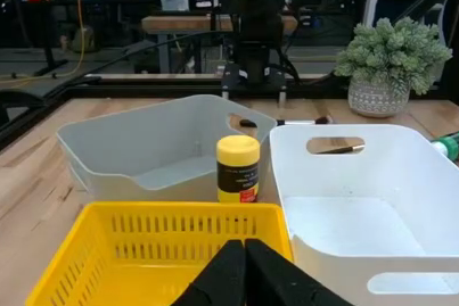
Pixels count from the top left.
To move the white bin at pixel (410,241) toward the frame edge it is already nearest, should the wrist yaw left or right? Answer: left
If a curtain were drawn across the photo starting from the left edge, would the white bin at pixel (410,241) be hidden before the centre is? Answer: no
